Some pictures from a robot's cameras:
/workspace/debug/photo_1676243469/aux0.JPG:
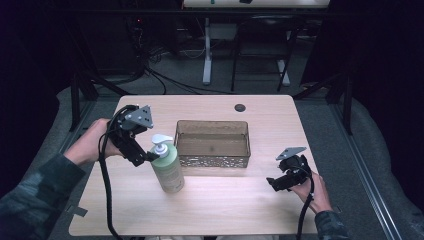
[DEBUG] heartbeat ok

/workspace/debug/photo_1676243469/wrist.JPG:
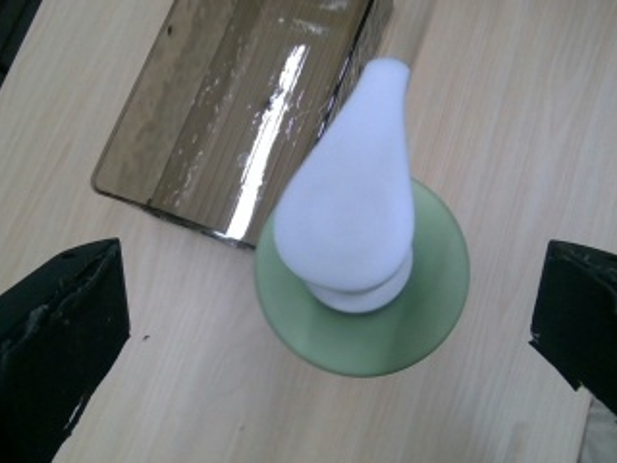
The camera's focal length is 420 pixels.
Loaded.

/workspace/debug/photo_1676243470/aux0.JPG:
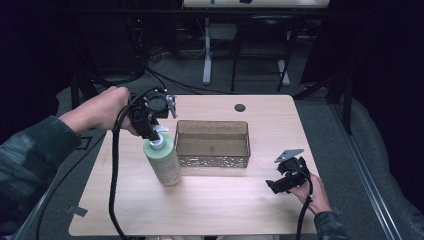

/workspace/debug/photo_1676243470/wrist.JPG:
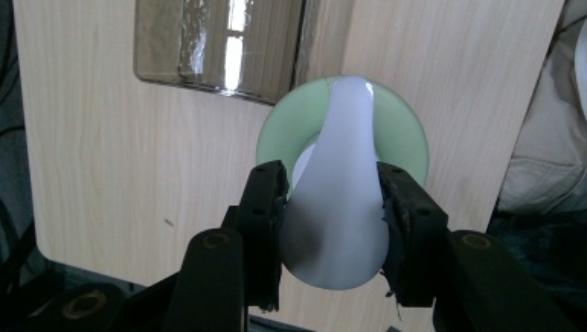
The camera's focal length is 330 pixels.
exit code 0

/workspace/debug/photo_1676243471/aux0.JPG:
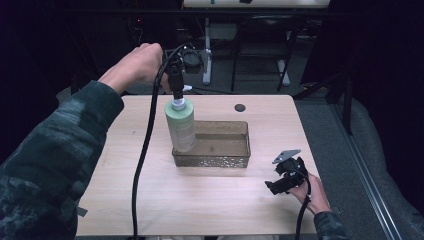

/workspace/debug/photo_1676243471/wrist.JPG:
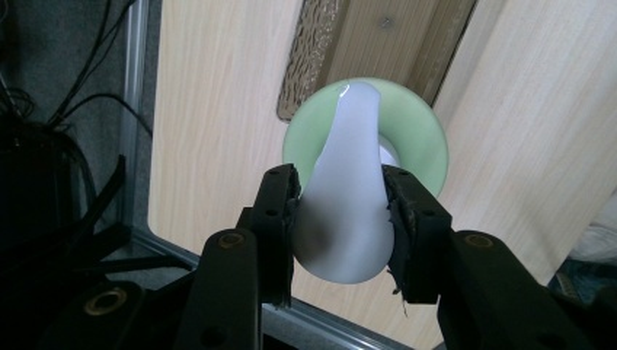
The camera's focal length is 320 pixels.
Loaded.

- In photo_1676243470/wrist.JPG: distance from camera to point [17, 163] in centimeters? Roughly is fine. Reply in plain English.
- It's roughly 128 centimeters from the lens.
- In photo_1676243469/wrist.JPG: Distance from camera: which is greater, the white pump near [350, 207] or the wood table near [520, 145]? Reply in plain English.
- Looks like the wood table.
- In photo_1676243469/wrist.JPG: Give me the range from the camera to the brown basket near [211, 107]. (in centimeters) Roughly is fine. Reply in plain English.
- 39 centimeters, roughly.
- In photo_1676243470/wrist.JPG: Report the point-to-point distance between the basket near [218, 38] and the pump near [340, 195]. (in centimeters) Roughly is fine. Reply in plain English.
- They're about 33 centimeters apart.
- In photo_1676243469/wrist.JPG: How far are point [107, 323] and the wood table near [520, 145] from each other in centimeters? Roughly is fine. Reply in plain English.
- 34 centimeters or so.
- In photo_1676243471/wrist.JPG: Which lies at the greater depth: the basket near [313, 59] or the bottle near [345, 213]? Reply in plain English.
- The basket is the more distant one.
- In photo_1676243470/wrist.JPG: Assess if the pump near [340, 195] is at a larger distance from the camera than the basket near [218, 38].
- no
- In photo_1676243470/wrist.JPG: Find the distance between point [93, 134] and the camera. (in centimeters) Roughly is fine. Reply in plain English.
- Somewhere near 44 centimeters.
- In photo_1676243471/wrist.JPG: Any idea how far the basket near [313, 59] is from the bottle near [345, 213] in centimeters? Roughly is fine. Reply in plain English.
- About 34 centimeters, straight-line.
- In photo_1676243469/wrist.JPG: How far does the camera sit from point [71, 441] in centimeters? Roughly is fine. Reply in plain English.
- Maybe 34 centimeters.
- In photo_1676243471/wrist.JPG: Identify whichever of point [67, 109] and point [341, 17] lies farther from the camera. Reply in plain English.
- Point [67, 109] is further.
